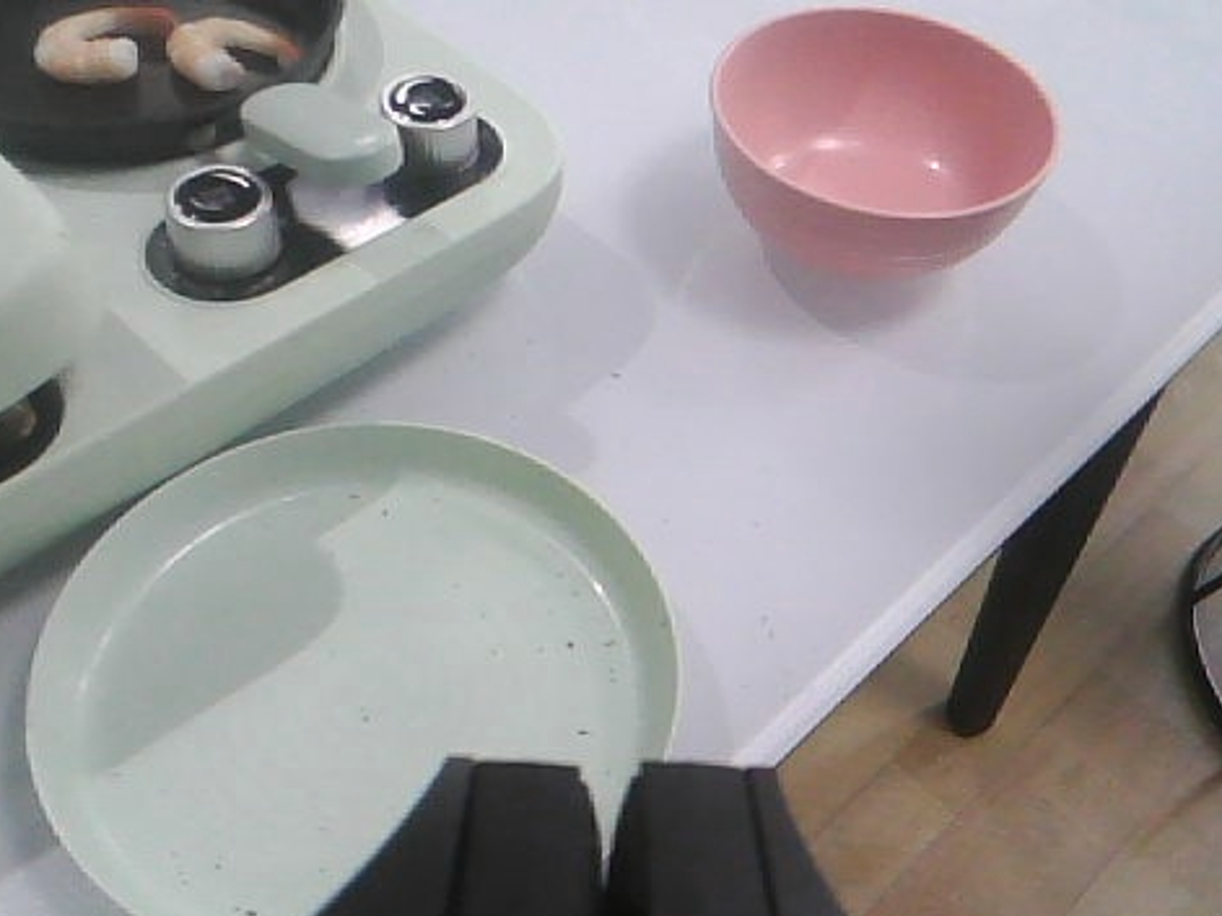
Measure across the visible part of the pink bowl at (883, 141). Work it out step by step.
Real size: about 13.2 cm
Opposite edges: (717, 141), (1054, 141)
Size in pixels = 1054 - 717 = 337 px
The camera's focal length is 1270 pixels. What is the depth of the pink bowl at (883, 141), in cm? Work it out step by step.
Distance = focal length * real size / size in pixels = 1270 * 13.2 / 337 = 49.7 cm
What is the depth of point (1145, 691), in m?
1.37
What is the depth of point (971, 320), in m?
0.51
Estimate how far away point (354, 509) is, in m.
0.42
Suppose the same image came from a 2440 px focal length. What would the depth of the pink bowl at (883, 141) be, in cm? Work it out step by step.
Distance = focal length * real size / size in pixels = 2440 * 13.2 / 337 = 95.6 cm
